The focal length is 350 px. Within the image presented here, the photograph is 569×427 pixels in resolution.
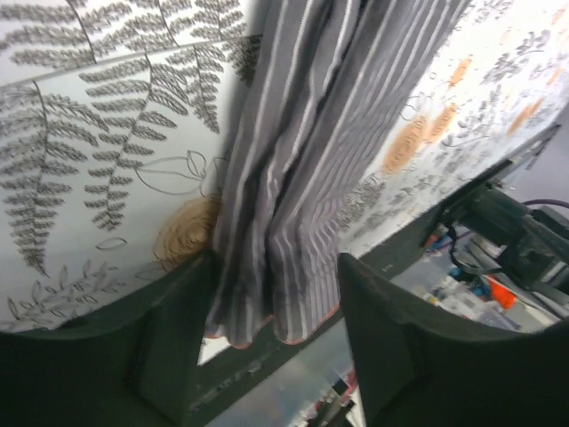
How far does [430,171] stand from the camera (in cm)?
28.7

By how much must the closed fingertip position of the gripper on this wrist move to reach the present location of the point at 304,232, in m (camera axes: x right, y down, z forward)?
(0.013, -0.011, 0.008)

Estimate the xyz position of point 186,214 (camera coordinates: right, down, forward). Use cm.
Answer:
(-3.3, -0.1, 12.8)

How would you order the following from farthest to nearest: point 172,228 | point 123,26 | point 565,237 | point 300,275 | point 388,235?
point 565,237
point 388,235
point 300,275
point 172,228
point 123,26

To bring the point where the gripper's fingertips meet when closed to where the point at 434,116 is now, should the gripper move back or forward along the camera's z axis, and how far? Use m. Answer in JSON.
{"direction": "forward", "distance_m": 0.073}

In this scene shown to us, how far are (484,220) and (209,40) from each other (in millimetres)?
440

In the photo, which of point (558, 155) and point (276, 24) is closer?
point (276, 24)

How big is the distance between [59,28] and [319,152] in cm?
8.4

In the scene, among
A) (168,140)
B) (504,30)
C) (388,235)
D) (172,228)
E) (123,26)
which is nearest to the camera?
(123,26)

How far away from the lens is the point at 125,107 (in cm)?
8.9

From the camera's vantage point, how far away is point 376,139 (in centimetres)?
16.2

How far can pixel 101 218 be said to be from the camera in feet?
0.34

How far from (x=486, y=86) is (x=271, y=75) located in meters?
0.22

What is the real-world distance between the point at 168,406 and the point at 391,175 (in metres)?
0.20

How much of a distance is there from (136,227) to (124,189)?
0.02 meters

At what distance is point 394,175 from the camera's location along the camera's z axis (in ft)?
0.78

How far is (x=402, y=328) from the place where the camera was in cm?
7.1

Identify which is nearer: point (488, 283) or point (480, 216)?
point (480, 216)

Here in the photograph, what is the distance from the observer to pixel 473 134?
0.30m

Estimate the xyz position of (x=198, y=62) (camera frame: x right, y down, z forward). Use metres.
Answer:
(-0.022, -0.042, 0.095)

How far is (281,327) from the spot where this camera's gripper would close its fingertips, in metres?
0.03

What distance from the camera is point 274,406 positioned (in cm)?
43.5

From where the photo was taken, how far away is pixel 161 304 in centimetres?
8.6

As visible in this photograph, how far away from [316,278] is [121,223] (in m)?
0.09

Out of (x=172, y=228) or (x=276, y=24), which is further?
(x=172, y=228)

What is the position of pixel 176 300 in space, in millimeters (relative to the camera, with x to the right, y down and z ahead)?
(-28, 23, 95)

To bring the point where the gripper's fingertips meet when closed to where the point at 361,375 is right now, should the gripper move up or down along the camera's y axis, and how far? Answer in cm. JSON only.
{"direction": "down", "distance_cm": 2.9}
